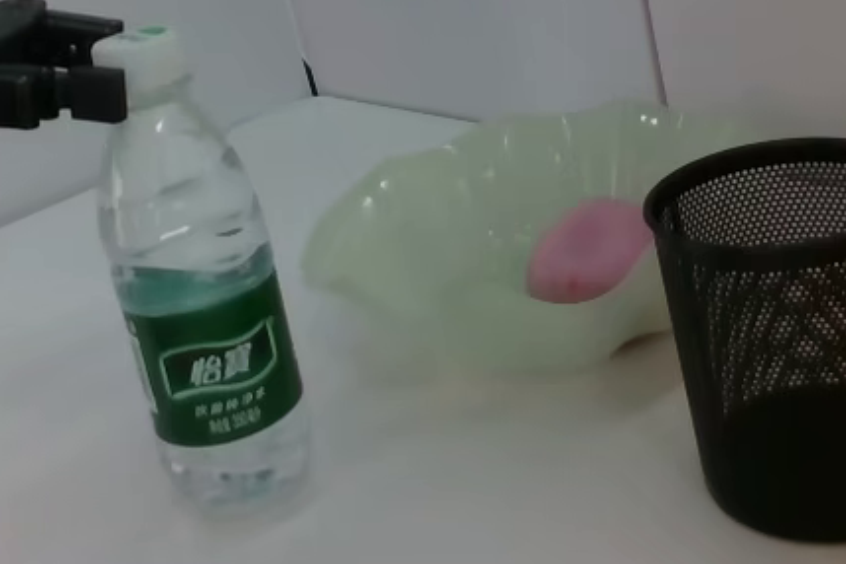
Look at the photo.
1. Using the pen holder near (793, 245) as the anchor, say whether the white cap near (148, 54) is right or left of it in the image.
Left.
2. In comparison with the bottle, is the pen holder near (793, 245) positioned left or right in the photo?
Right.
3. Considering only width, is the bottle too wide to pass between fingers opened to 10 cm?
No.
